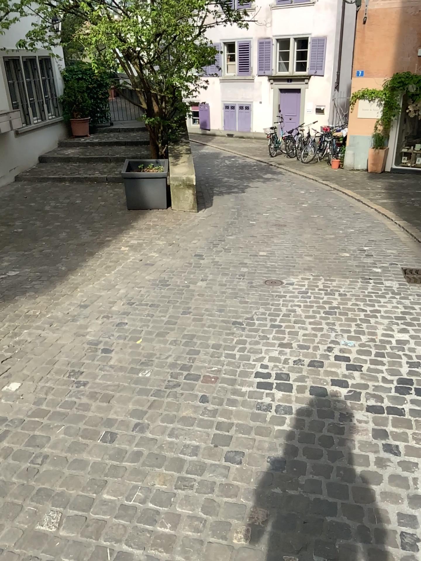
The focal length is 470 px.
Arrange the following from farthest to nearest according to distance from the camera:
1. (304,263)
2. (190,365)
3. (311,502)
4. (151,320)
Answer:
(304,263), (151,320), (190,365), (311,502)

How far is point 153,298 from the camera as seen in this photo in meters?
4.02

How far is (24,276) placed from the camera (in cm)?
459

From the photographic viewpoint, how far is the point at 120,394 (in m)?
2.67

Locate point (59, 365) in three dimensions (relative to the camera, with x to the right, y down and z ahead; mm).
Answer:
(-961, 586, 2977)

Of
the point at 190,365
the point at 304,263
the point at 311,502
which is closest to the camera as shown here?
the point at 311,502

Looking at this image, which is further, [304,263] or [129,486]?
[304,263]

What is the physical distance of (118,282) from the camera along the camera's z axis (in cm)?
438

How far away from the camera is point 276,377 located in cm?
280

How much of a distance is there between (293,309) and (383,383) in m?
1.15

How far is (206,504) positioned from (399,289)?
112 inches

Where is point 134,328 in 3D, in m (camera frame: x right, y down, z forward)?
(-0.57, 0.41, 3.47)

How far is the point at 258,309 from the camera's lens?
12.3 feet

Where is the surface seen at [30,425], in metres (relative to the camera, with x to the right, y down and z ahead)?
(-0.93, 0.79, 2.43)

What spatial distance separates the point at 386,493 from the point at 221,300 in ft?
7.26

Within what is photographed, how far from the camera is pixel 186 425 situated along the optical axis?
2.40 m

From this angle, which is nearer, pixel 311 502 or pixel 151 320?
pixel 311 502

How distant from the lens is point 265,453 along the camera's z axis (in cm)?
219

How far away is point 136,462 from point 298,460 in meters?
0.75

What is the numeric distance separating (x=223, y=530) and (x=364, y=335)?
188 centimetres

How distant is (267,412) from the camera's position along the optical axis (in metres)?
2.49

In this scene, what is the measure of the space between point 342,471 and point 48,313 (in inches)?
102
